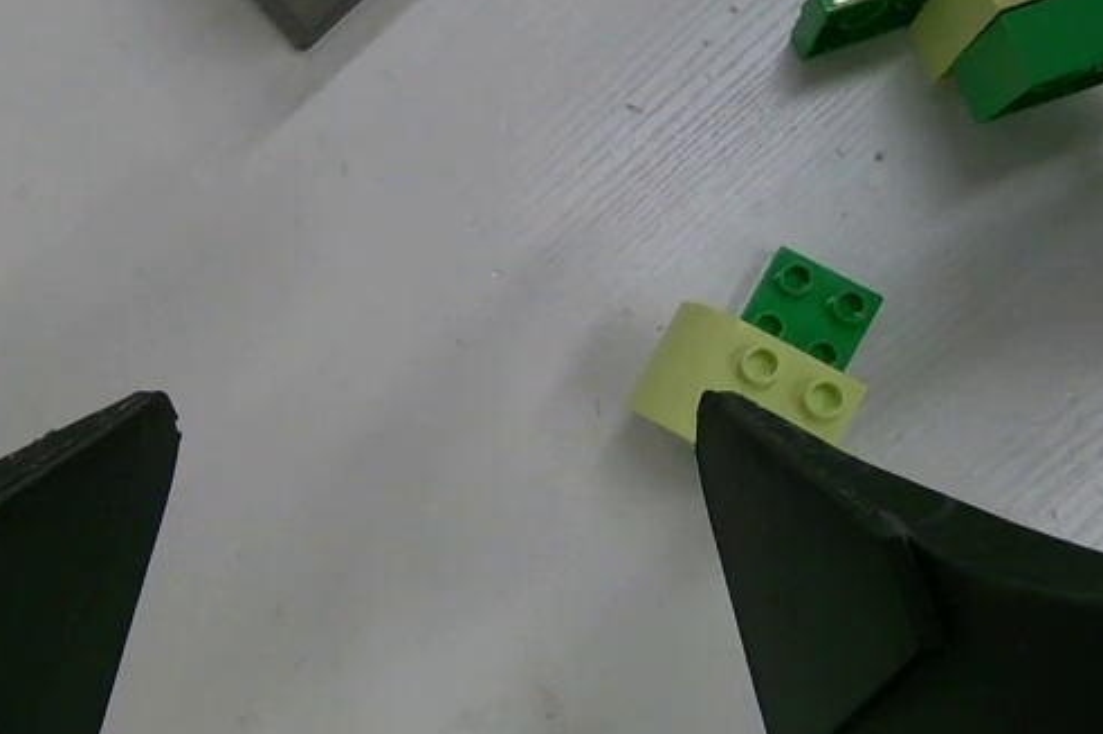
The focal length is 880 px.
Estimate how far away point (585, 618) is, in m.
0.250
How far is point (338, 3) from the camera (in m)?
0.282
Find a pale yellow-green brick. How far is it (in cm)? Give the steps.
Pixel: (708, 353)
Edge pixels: (657, 350), (836, 444)
Span in pixels = √((836 - 657)² + (444 - 350)²) = 202 px
Physical span ≈ 4.6 cm
Distance from the camera = focal length × physical span / span in pixels = 880 × 4.6 / 202 = 20.0 cm
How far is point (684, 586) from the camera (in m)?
0.247
